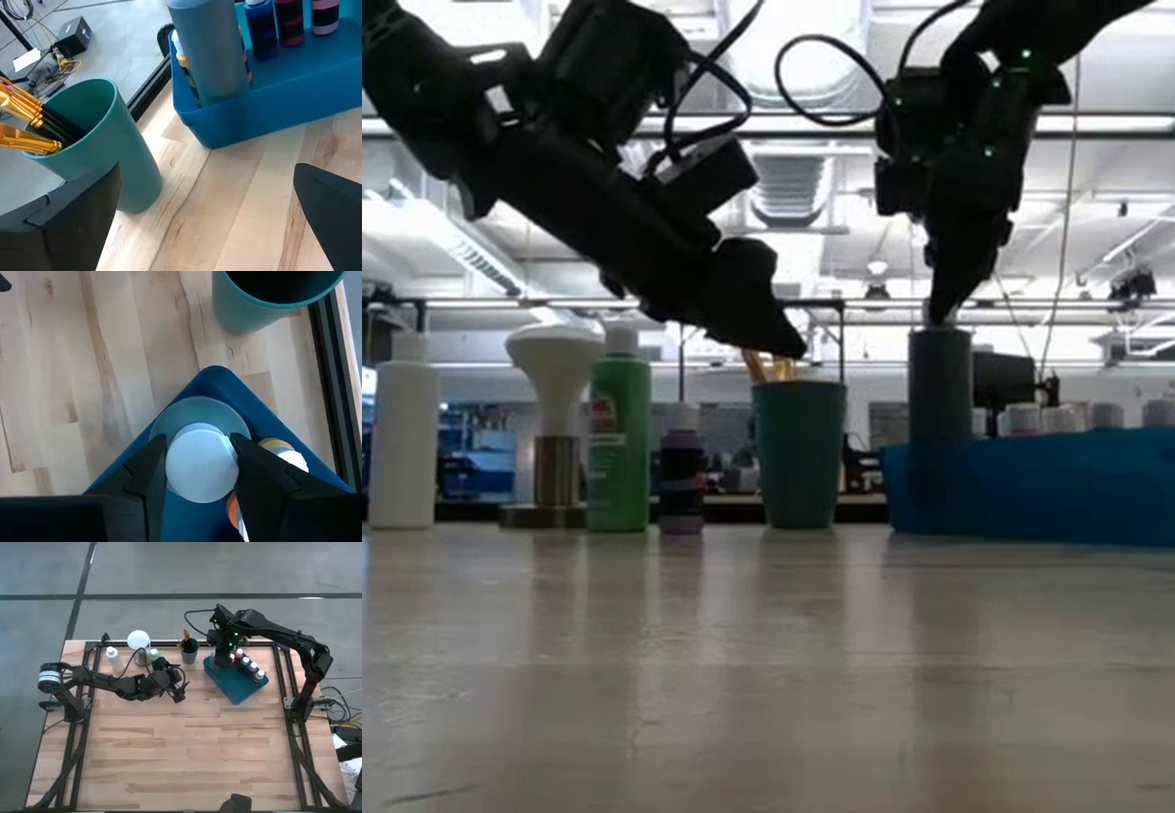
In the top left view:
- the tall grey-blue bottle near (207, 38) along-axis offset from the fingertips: 12 centimetres
